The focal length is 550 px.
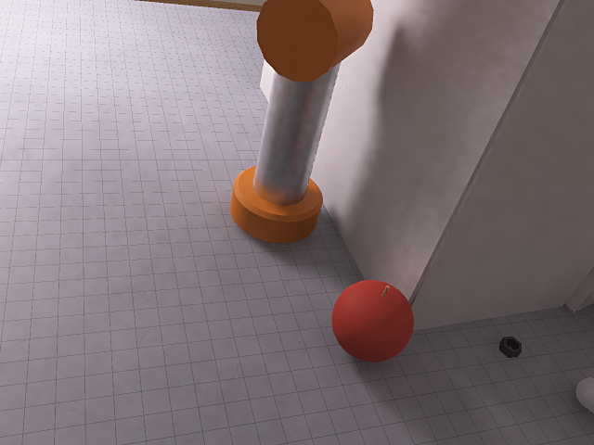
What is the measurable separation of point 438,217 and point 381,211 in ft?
0.263

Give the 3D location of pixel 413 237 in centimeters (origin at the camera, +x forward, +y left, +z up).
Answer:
(43.5, -9.2, -1.2)

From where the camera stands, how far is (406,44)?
42.7cm

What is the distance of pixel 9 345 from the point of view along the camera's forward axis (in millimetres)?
390

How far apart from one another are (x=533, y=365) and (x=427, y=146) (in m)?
0.219

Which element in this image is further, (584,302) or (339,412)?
(584,302)

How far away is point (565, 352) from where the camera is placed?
495mm

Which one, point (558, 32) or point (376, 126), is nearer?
point (558, 32)

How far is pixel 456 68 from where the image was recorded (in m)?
0.373

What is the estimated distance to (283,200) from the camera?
512mm

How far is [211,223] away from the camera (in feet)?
1.733

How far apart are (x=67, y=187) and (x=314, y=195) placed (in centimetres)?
23.6

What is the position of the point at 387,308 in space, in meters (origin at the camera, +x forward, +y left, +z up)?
(0.411, -0.067, -0.064)

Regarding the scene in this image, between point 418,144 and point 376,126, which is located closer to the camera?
point 418,144

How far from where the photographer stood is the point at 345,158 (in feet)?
1.751

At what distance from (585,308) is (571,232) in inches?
5.36

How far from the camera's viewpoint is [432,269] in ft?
1.387

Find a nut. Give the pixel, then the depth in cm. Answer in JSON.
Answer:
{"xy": [512, 344], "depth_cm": 48.4}
